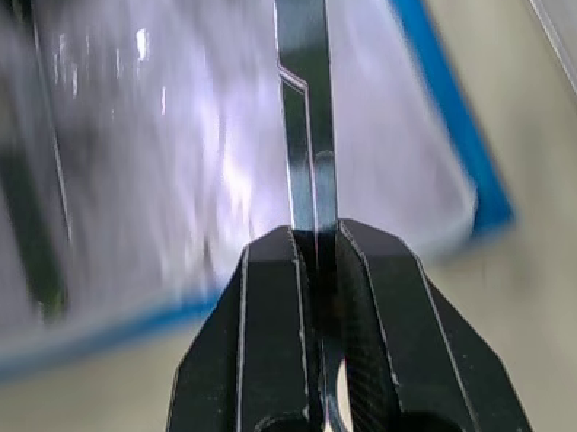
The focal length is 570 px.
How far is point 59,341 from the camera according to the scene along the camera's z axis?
0.163 metres

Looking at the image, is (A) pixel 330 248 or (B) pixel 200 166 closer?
(A) pixel 330 248

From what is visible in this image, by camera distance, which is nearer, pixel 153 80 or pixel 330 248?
pixel 330 248

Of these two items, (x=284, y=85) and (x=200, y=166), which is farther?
(x=200, y=166)

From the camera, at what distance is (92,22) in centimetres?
18.8

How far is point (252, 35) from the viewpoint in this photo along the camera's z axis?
7.48 inches

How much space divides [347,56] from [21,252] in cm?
12.2

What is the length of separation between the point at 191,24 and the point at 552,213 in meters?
0.134

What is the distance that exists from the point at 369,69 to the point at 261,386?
148 millimetres

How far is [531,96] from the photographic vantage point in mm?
194

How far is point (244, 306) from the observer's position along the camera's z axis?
7.1 cm

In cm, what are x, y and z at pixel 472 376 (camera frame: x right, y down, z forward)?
(2.0, 1.8, 6.4)

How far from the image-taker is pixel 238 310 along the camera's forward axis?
0.071 meters

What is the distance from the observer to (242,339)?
0.067m

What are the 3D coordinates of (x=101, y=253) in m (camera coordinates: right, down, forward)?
(-0.057, 0.011, 0.170)

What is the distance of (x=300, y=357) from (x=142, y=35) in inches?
6.07

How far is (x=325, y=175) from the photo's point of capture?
0.099m

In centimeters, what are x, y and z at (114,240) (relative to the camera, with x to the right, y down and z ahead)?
(-5.3, 0.7, 17.1)

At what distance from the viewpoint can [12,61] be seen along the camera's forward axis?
0.595 feet

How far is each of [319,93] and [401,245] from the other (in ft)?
0.108
